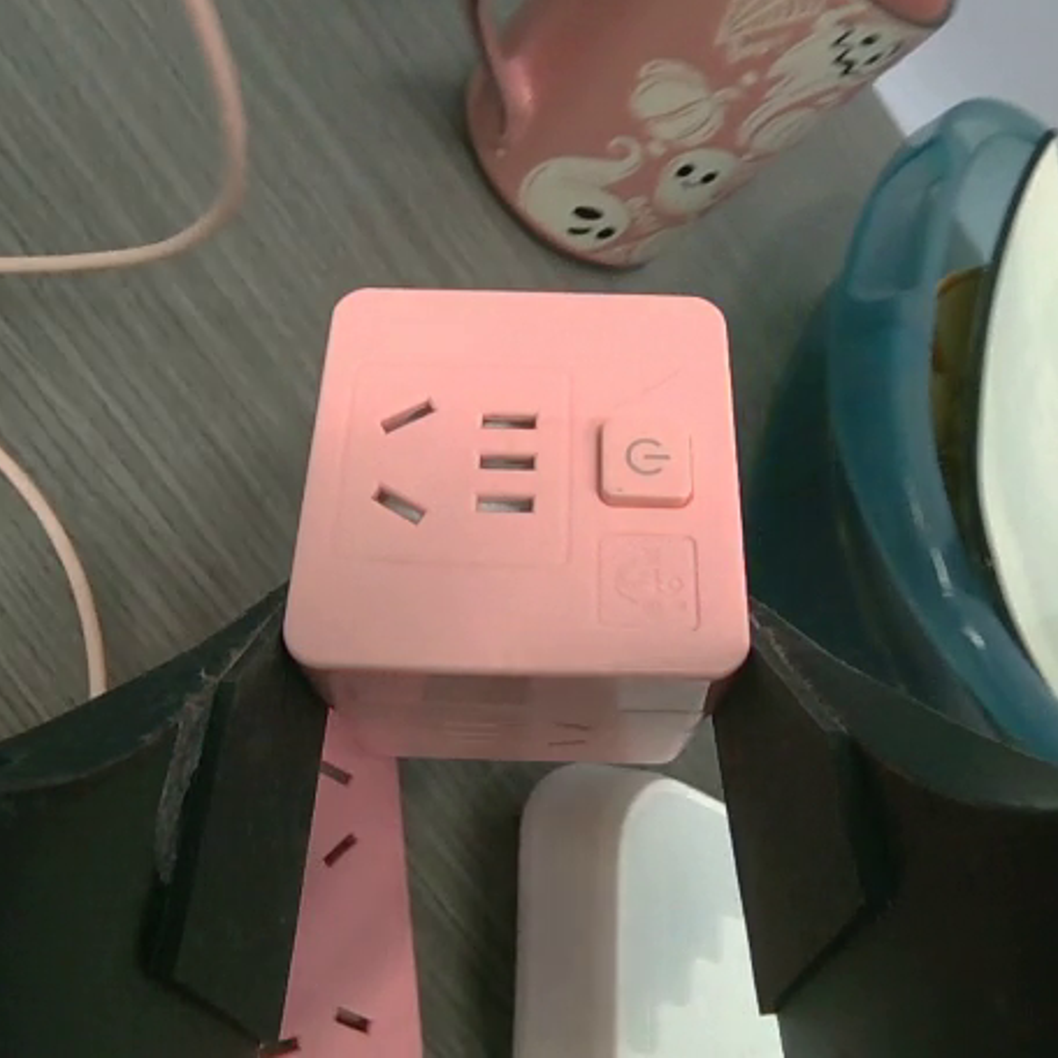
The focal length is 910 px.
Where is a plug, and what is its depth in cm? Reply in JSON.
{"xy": [520, 564], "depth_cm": 11.4}
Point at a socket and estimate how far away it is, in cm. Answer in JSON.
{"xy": [356, 994], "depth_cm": 15.8}
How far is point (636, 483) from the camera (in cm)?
11.7
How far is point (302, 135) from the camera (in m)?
0.250
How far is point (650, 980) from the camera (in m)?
0.175
